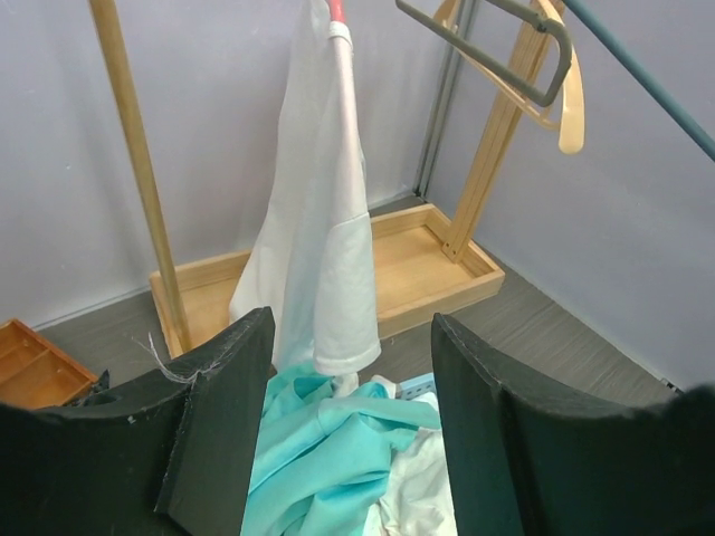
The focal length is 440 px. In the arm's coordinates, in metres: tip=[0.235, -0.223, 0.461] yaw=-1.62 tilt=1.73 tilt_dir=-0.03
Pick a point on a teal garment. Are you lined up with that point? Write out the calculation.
Teal garment: at (326, 447)
Where the gripper would land if lowered straight down: below the image
Gap right in the image ≈ 0.004 m
Gap up in the image ≈ 0.090 m
Image right, in the arm's axes = (cos(yaw), sin(yaw)) = (cos(-1.62), sin(-1.62)) = (-0.049, -0.999)
Image up, in the arm's axes = (-sin(yaw), cos(yaw)) = (0.999, -0.049)
Move = gap right × image right + gap up × image up = 0.004 × (-0.049, -0.999) + 0.090 × (0.999, -0.049) = (0.090, -0.008) m
Goal = tip + move = (0.235, -0.223) + (0.090, -0.008) = (0.325, -0.231) m
Length of the move = √(0.090² + (-0.008)²) = 0.090 m
Lined up (within 0.02 m)? 0.090 ≥ 0.02, so no
